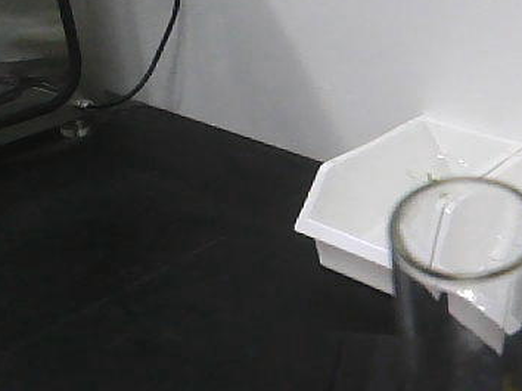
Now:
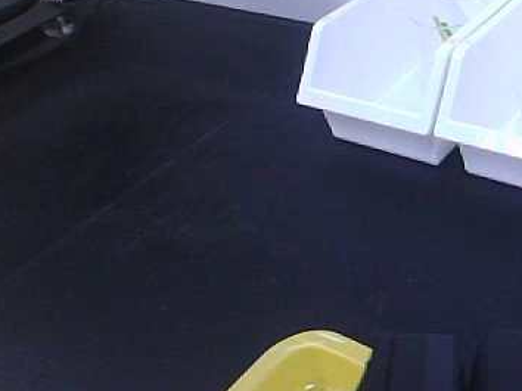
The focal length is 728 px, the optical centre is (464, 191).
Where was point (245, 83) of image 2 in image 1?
[243, 204]
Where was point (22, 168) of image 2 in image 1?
[22, 255]
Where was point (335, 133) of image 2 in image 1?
[322, 262]
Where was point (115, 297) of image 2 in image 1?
[96, 387]
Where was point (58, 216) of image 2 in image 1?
[51, 304]
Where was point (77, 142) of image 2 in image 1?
[78, 237]
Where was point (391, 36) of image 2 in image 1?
[385, 183]
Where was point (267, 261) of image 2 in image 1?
[244, 372]
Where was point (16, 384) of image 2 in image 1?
out of view
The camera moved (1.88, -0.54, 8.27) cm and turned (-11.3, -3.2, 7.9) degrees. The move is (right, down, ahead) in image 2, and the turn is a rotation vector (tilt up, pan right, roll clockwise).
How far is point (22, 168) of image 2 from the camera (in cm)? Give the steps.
In image 1: (22, 255)
Lens distortion: too large to triangulate
Estimated depth ≈ 77.5 cm
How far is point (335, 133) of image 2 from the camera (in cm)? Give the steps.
In image 1: (322, 262)
Lens distortion: small
With the camera's turn undone = (322, 262) rotated by (11.3, 3.2, -7.9) degrees = (365, 134)
Parallax in x = 365 − 335 = 30 px
Pixels from centre = 365 − 464 = -99 px
Depth = (focal length × move right − pixels from centre × move ahead) / parallax = (728 × 1.88 − (-99) × 8.27) / 30 = (1368.64 − (-818.73)) / 30 = 2187.37 / 30 = 72.9 cm
